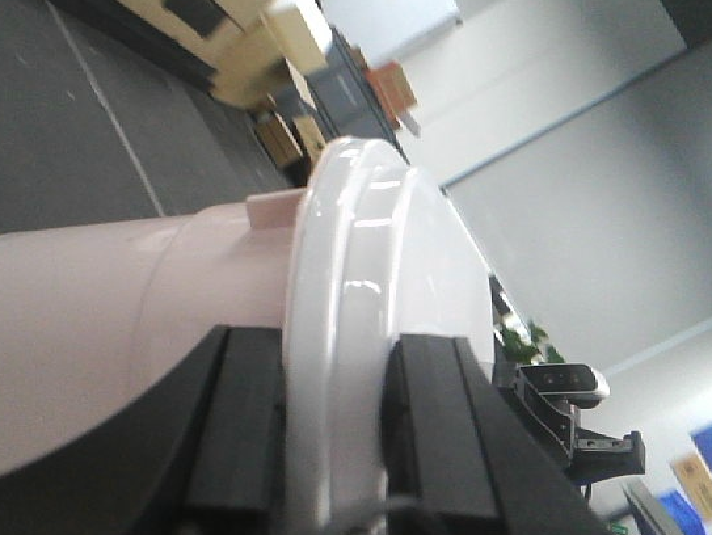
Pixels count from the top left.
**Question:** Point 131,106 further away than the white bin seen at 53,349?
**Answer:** yes

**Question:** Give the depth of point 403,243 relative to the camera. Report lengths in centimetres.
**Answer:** 11.8cm

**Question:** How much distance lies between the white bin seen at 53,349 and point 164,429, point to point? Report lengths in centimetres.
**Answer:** 8.9cm

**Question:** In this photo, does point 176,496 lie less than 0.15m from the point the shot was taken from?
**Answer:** yes

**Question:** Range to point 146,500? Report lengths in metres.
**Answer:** 0.065m

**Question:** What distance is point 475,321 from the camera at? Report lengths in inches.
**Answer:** 7.0in

